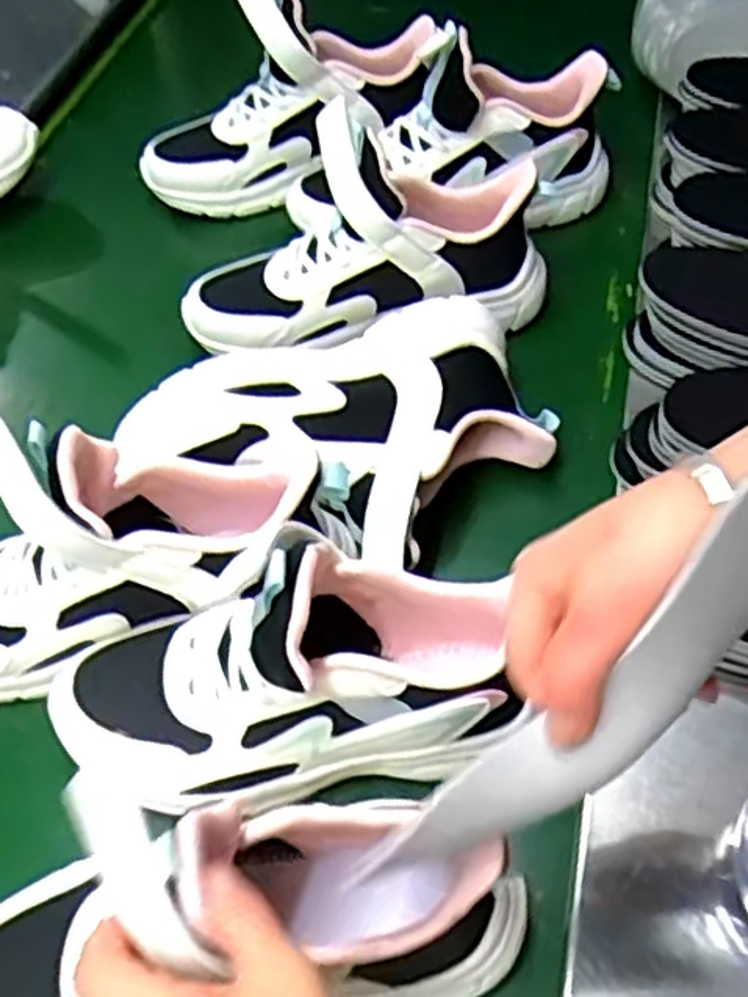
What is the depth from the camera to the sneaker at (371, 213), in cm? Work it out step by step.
Edges: (181, 300), (546, 272)
Physical size across the line of sight ≈ 25.1 cm
Apparent size = sqrt((546 - 181)^2 + (300 - 272)^2) = 366 px
Focal length ≈ 930 px
Depth = focal length * physical size / apparent size = 930 * 25.1 / 366 = 63.8 cm
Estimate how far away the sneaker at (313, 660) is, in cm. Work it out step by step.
Edges: (47, 710), (504, 639)
Physical size across the line of sight ≈ 22.1 cm
Apparent size = sqrt((504 - 47)^2 + (710 - 639)^2) = 462 px
Depth = focal length * physical size / apparent size = 930 * 22.1 / 462 = 44.5 cm
